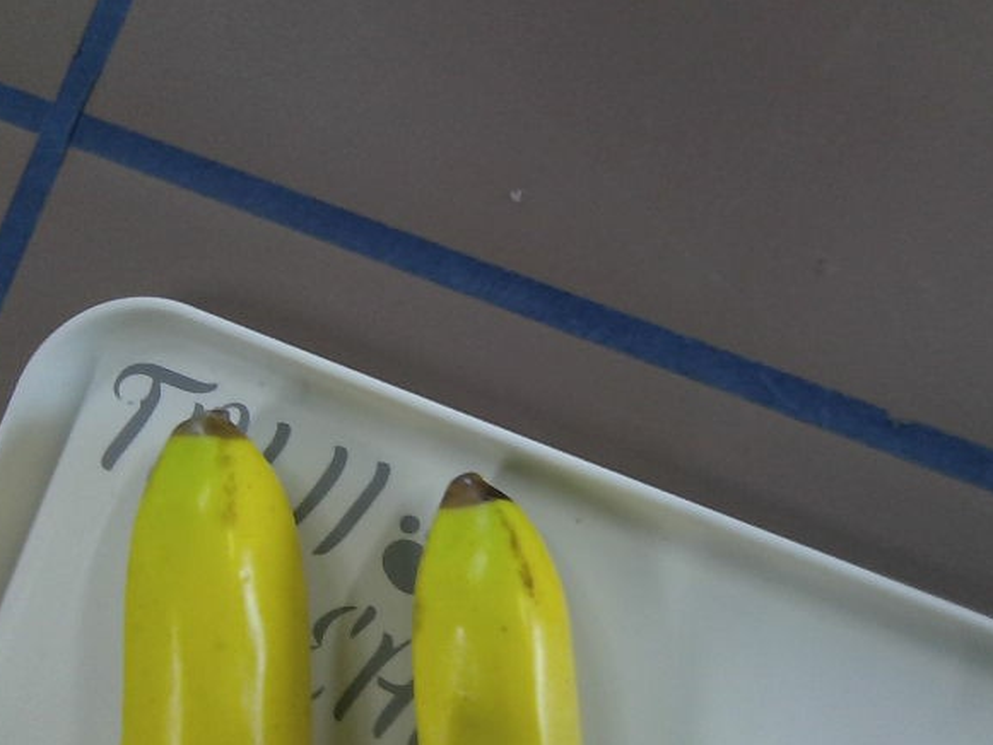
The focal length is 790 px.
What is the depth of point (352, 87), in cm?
21.4
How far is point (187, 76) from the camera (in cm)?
21.9
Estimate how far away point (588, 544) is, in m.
0.197
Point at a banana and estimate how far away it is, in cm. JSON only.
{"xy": [496, 686], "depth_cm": 16.3}
